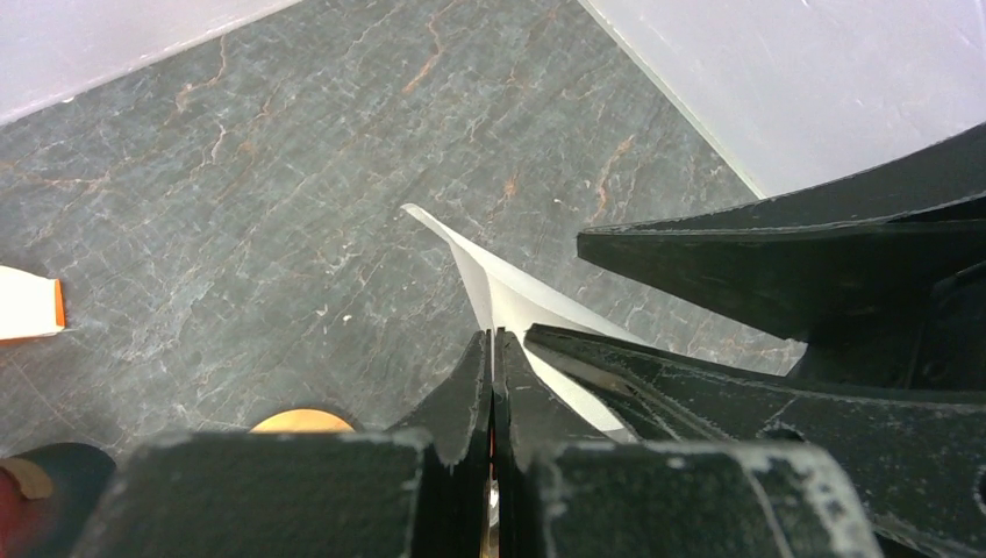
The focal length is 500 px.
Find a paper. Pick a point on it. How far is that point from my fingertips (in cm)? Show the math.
Where the fingertips would meet: pixel (495, 343), depth: about 14.9 cm
Paper: pixel (31, 313), depth: about 42.6 cm
Forward = object depth - fingertip depth = 42.6 - 14.9 = 27.7 cm
Right of the fingertips: about -40.0 cm
Down from the fingertips: about 1.0 cm
Distance = sqrt(forward^2 + right^2 + down^2) = sqrt(27.7^2 + (-40.0)^2 + 1.0^2) = 48.7 cm
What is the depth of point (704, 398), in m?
0.105
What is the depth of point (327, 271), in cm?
50.5
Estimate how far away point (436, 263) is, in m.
0.532
